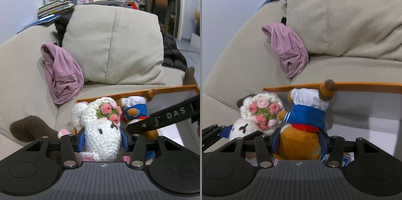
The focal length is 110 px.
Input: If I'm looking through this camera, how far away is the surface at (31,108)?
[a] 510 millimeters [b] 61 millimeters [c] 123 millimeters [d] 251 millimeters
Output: d
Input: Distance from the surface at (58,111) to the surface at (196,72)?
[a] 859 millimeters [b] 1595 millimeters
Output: b
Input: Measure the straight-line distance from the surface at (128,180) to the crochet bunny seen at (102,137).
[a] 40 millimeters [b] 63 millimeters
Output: b
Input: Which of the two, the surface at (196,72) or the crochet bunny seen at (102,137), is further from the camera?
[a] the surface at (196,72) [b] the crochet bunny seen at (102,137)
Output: a
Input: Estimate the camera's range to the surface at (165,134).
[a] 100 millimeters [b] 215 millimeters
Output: b
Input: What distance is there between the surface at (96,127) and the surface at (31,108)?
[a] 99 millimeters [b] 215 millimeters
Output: b
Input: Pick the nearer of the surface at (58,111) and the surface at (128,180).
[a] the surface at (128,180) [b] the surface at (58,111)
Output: a
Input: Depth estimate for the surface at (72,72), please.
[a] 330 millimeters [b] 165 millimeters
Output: a
